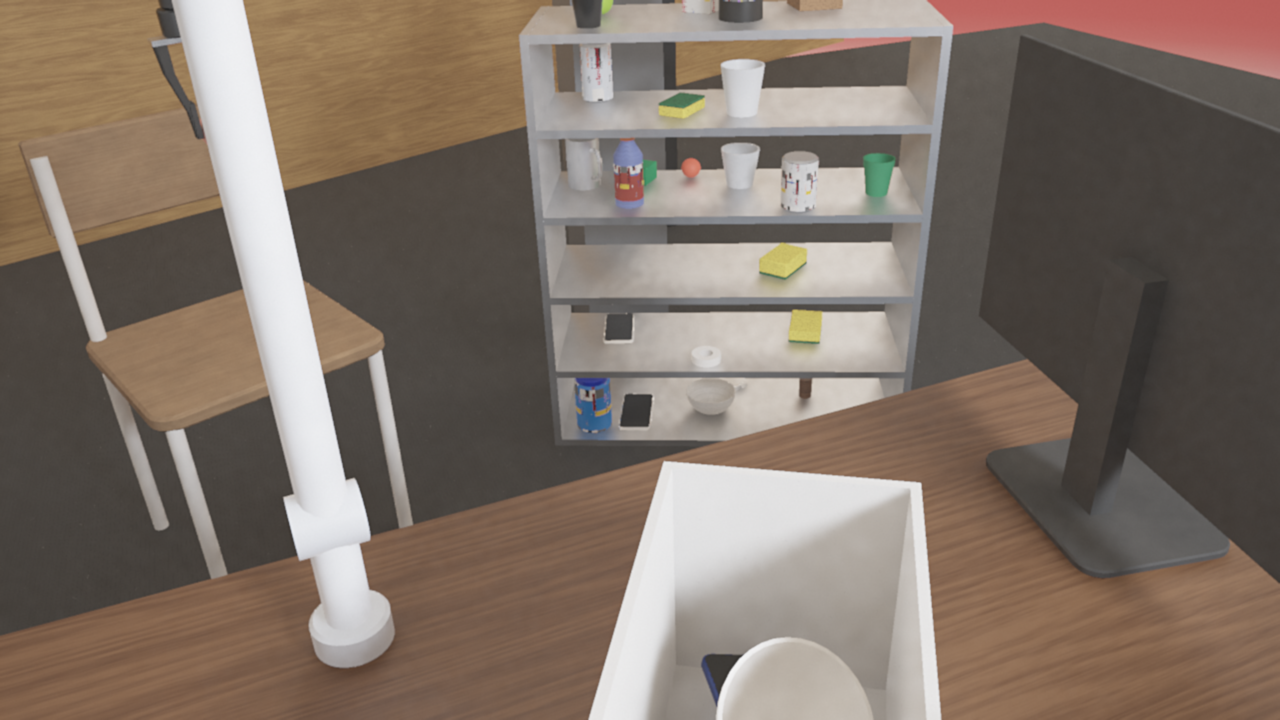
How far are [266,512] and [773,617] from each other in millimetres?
1639

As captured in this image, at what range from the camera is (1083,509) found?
3.518 ft

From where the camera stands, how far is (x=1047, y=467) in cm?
114.0

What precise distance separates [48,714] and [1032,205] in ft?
3.641

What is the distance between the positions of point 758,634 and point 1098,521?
424mm

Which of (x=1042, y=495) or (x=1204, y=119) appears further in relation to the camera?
(x=1042, y=495)

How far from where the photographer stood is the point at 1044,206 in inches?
44.04

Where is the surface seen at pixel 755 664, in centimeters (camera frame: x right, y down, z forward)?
(8.4, 22.2, 73.5)

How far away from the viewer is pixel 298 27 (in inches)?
151.70

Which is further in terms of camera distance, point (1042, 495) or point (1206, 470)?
point (1042, 495)

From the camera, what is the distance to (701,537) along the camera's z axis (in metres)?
0.832

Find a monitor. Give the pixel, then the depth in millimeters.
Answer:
(1141,314), 947 millimeters

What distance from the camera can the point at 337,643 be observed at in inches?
35.65

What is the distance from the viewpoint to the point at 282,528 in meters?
2.154

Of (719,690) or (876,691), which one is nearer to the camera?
(719,690)

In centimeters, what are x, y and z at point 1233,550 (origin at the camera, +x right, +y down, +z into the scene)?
(60.2, 19.3, 102.3)

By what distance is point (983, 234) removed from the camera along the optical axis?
3424 mm

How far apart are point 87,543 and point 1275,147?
2208mm
